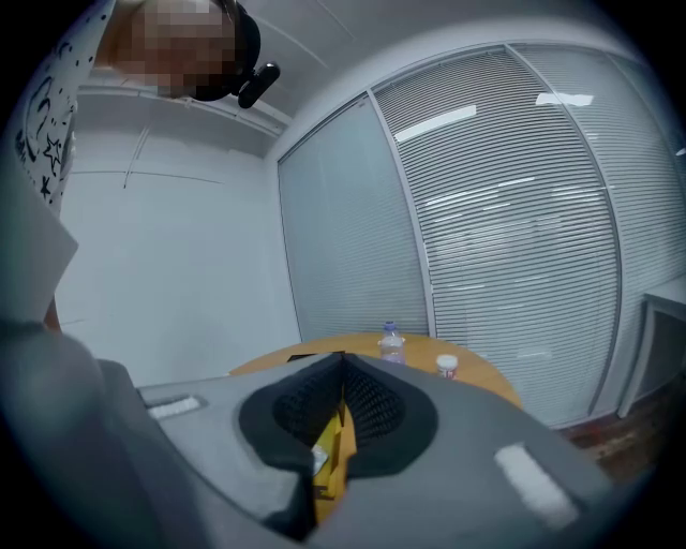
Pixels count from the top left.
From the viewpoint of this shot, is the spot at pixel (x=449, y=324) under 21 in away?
nope
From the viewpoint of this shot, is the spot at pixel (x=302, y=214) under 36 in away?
nope
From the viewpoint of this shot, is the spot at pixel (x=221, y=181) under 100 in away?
yep
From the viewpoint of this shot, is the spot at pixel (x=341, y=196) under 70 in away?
yep
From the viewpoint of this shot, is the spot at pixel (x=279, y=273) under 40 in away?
nope
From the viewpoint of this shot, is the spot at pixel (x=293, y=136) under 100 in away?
yep
